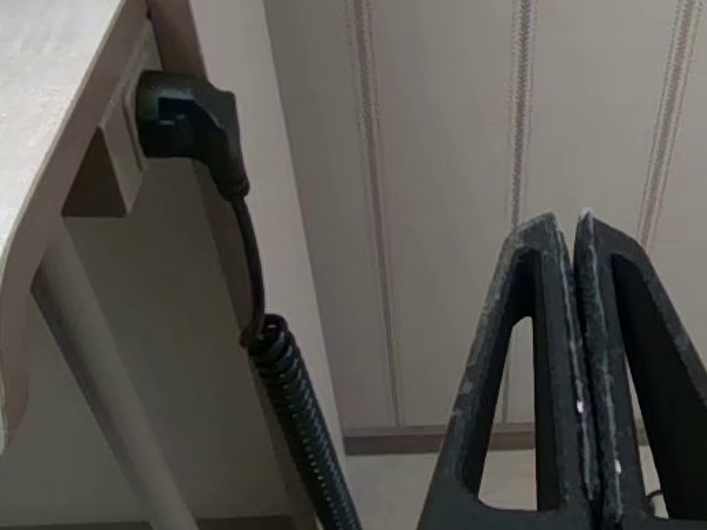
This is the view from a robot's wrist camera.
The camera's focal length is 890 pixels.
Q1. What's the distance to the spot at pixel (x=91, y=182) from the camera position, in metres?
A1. approx. 0.351 metres

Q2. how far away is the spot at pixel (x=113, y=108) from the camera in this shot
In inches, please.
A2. approx. 13.6 inches

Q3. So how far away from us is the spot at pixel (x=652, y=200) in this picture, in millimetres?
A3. approx. 857 millimetres

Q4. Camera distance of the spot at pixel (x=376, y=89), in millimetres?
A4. approx. 781 millimetres

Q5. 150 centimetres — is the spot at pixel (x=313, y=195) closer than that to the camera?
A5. yes

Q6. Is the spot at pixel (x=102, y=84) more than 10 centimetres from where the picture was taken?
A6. yes

